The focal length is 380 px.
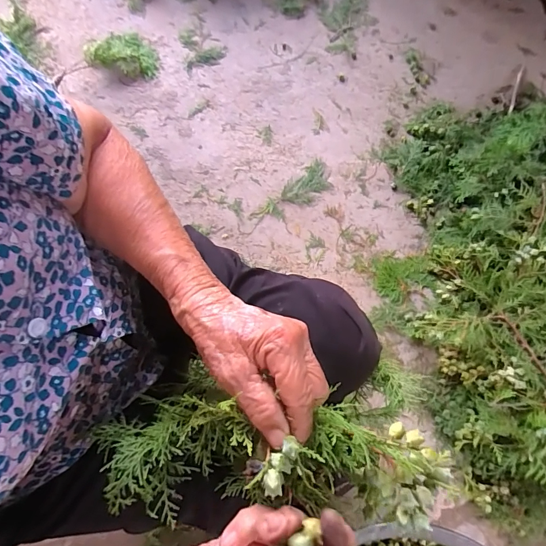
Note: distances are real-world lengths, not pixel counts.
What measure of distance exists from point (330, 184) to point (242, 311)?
2.271 feet

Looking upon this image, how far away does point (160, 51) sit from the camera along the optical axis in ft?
3.228

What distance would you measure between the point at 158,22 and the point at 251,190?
1.809 ft

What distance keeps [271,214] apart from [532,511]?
0.780 meters

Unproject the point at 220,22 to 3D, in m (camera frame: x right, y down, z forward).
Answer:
(-0.142, -0.677, 1.018)

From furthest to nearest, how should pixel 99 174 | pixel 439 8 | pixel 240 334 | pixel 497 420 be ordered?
pixel 439 8 → pixel 497 420 → pixel 99 174 → pixel 240 334

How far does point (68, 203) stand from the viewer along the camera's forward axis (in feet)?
0.983

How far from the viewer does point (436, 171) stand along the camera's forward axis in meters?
0.884

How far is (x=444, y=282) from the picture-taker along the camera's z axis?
0.808m

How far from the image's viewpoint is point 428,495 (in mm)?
256

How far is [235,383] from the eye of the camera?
0.792 ft

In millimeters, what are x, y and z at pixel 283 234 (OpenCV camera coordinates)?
(24, -88, 852)

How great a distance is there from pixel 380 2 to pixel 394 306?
35.07 inches

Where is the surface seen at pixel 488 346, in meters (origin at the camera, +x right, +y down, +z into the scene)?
(0.408, 0.139, 0.709)

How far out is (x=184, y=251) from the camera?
0.304 metres

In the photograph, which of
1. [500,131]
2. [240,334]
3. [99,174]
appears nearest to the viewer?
[240,334]

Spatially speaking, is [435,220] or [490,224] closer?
[490,224]

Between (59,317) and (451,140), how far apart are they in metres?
0.906

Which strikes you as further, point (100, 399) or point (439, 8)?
point (439, 8)

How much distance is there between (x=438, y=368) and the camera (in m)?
0.781

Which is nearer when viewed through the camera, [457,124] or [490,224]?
[490,224]

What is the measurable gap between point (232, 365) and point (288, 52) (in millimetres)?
1004

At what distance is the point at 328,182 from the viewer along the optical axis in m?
0.896
